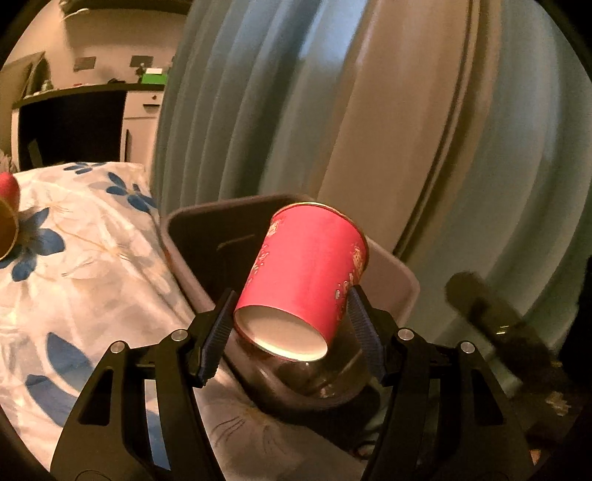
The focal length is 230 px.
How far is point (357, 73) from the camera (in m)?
0.32
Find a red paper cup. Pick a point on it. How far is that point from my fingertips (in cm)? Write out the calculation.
Where the fingertips would meet: at (292, 294), depth ≈ 13.1 cm
Red paper cup: at (291, 308), depth ≈ 9.7 cm
Ahead = object depth − fingertip depth = 9.7 − 13.1 = -3.4 cm
Right of the fingertips ≈ -0.1 cm
Down from the fingertips ≈ -0.3 cm
Total distance = √(ahead² + right² + down²) = √((-3.4)² + (-0.1)² + (-0.3)²) = 3.4 cm
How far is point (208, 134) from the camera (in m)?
0.60
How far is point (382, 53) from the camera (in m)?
0.28
